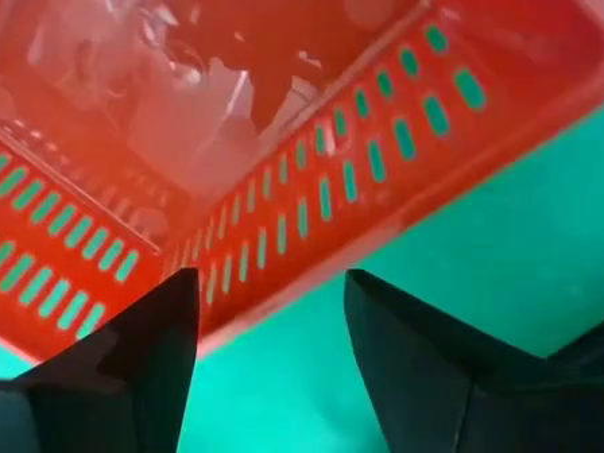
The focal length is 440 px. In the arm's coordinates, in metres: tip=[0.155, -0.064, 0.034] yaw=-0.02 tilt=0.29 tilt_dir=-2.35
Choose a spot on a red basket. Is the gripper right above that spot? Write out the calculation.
Red basket: at (92, 128)
Where the gripper would land: (278, 291)
Offset right in the image ~ -0.072 m
Offset up in the image ~ 0.020 m
Image right, in the arm's axes = (cos(yaw), sin(yaw)) = (cos(-0.02), sin(-0.02)) = (1.000, -0.020)
Image up, in the arm's axes = (-sin(yaw), cos(yaw)) = (0.020, 1.000)
Move = offset right * image right + offset up * image up = -0.072 * (1.000, -0.020) + 0.020 * (0.020, 1.000) = (-0.072, 0.021) m
Target = tip + move = (0.155, -0.064) + (-0.072, 0.021) = (0.083, -0.043) m
Distance to move = sqrt((-0.072)**2 + 0.021**2) = 0.075 m
Lined up (within 0.02 m)? 0.075 >= 0.02, so no
